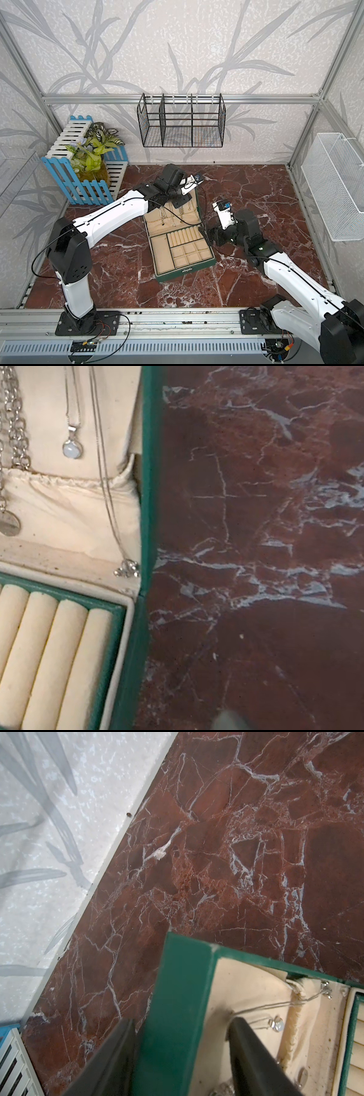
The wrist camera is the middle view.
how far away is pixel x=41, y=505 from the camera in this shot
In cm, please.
21.5

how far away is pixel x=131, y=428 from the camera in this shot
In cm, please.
18.8

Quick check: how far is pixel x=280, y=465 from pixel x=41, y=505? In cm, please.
17.6

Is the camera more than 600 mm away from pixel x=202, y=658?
No.

